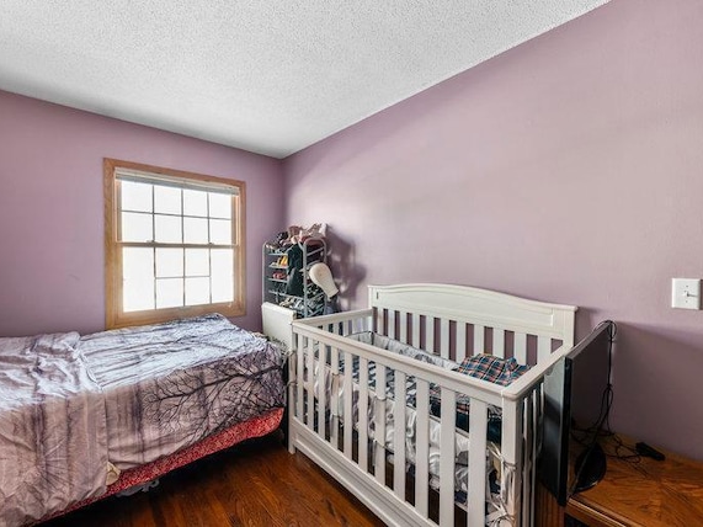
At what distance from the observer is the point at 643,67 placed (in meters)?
1.29

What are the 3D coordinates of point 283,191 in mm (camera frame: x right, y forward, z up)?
(-725, 3512, 777)

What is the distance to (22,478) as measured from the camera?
128 centimetres

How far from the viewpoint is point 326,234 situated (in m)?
2.92

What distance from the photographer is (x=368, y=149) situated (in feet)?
8.18

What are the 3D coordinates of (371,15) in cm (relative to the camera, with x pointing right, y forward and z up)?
(9, 146, 112)

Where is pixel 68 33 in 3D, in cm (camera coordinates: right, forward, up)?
(-137, 161, 112)

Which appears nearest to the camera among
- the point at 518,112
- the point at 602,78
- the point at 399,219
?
the point at 602,78

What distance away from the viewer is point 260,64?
183 cm

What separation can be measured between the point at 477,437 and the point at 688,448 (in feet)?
2.97

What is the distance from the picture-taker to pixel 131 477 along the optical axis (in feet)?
5.12

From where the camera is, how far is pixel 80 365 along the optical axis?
1791 millimetres

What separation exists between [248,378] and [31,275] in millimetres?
1771

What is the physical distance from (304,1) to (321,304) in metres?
2.05

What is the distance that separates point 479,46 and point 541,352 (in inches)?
62.7

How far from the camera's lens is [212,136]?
2.91 m

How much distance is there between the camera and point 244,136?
9.51 feet

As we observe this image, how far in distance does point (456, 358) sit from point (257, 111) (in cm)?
221

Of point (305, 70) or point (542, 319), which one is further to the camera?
point (305, 70)

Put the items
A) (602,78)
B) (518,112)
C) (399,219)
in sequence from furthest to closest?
(399,219), (518,112), (602,78)

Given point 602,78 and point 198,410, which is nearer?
point 602,78

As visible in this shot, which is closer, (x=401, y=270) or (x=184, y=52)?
(x=184, y=52)

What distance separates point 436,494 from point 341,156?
2384 mm
